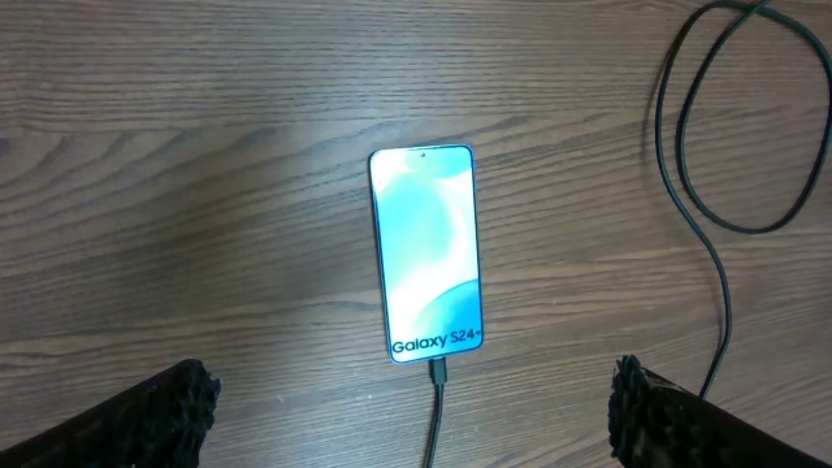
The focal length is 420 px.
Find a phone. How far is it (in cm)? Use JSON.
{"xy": [420, 176], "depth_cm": 30.0}
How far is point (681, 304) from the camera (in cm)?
39.0
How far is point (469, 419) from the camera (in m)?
0.351
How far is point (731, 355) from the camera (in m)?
0.417
